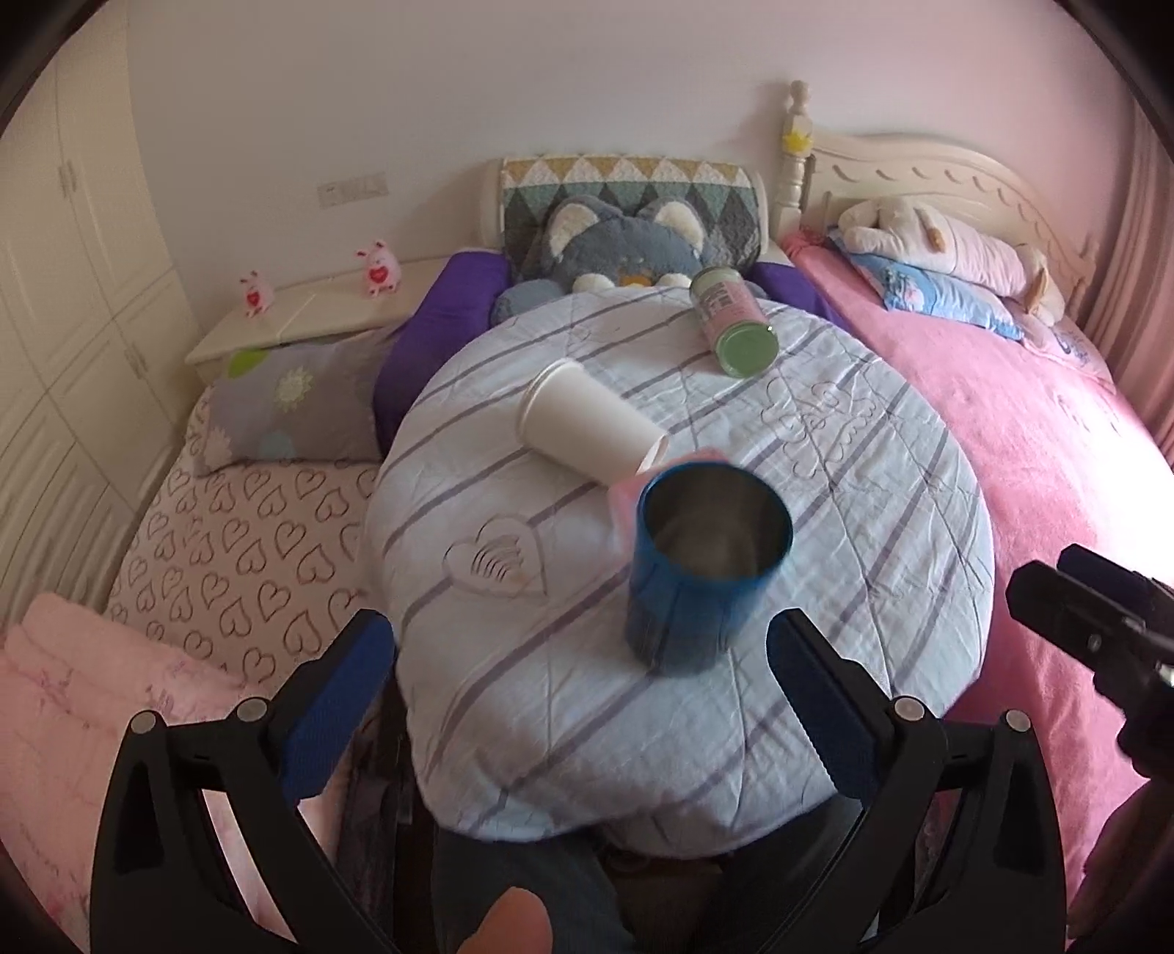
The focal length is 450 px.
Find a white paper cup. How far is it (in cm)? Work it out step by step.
Position in the image: (577, 422)
Endpoints: (529, 386), (638, 472)
Apparent span = √((638 - 529)² + (472 - 386)²) = 139 px
True span ≈ 9.6 cm
Depth = focal length · true span / apparent span = 450 · 9.6 / 139 = 31.1 cm
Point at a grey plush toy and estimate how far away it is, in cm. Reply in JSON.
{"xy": [596, 246], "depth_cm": 93.5}
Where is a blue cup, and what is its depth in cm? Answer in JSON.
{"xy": [715, 531], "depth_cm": 20.0}
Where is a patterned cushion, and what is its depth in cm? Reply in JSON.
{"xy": [536, 183], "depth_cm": 97.2}
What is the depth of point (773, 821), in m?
0.20
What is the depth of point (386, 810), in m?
0.50
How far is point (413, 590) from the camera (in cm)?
28.4
